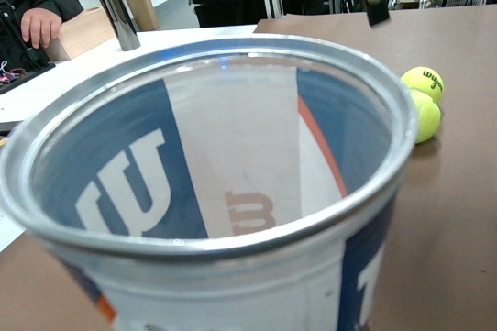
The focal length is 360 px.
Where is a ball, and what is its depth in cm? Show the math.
Pixel: (424, 79)
Edge pixels: (408, 71), (442, 90)
Apparent size = sqrt((442 - 408)^2 + (90 - 71)^2) = 39 px
Real size ≈ 5.9 cm
Distance = focal length * real size / apparent size = 360 * 5.9 / 39 = 54.5 cm
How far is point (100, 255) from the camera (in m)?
0.065
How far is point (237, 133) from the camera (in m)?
0.144
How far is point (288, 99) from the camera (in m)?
0.136
